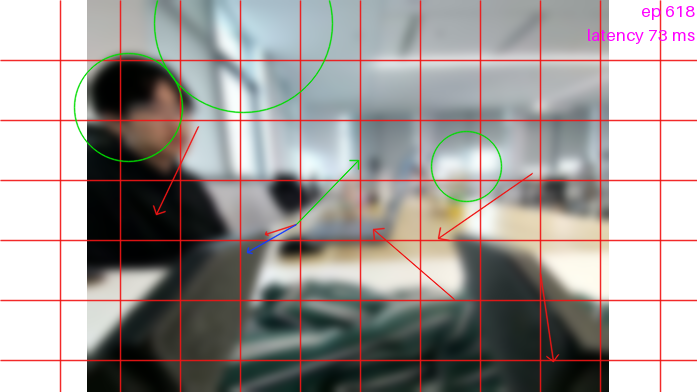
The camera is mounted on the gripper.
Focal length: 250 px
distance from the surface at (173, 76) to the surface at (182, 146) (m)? ~0.189 m
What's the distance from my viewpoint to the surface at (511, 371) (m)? About 0.063 m from the camera.
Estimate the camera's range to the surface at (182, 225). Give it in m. It's about 0.666 m away.
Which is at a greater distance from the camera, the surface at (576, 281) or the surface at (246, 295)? The surface at (576, 281), by depth.
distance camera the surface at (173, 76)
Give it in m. 0.675 m, roughly.
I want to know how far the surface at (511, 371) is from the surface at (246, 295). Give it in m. I'd say 0.077 m.
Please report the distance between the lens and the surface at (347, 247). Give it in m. About 0.511 m.
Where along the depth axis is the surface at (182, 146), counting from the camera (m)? 0.698 m.
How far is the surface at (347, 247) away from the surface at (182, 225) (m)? Close to 0.475 m.
